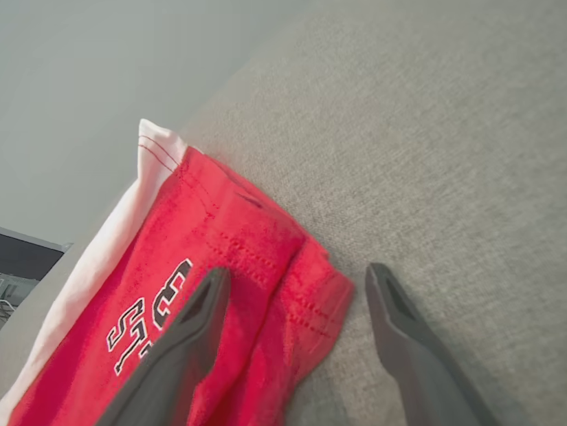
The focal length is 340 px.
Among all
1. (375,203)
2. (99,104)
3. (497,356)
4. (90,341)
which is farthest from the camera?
(99,104)

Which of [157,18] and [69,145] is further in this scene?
[69,145]

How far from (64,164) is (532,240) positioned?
708mm

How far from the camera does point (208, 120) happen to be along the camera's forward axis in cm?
22.0

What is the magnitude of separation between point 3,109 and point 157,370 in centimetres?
63.0

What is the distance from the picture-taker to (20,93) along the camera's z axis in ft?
1.684

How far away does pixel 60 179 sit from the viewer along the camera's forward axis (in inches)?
25.36

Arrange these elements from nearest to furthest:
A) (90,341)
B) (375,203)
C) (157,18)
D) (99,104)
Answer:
(375,203)
(90,341)
(157,18)
(99,104)

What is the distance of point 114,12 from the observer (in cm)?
45.6

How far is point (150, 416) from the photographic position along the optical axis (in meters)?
0.059

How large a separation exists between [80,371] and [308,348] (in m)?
0.132

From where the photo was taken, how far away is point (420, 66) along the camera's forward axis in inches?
4.55

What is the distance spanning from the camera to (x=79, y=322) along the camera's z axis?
0.168 m

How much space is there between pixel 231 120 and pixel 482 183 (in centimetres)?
14.4

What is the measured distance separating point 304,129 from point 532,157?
0.277 ft

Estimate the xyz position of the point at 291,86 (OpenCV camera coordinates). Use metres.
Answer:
(0.004, -0.059, 0.167)

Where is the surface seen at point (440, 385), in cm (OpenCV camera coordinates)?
(3.0, 3.3, 6.1)

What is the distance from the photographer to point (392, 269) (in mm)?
91

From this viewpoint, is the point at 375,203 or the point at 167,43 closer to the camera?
the point at 375,203

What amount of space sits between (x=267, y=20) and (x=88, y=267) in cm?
44.0

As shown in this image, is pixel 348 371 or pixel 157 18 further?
pixel 157 18

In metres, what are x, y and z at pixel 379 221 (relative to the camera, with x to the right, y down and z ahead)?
(0.028, 0.003, 0.100)

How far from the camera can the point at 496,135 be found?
8.7 centimetres
